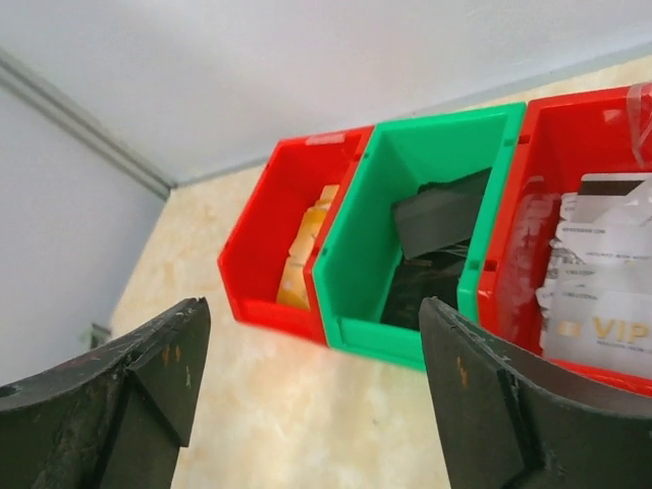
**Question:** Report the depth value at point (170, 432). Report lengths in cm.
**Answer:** around 11.0 cm

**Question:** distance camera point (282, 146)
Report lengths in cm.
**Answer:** around 43.3 cm

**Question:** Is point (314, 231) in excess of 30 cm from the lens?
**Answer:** yes

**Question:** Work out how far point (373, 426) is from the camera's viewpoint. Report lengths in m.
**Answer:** around 0.318 m

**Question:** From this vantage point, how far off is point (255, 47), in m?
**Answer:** around 0.460 m

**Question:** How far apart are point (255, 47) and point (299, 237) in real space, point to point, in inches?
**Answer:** around 8.1 in

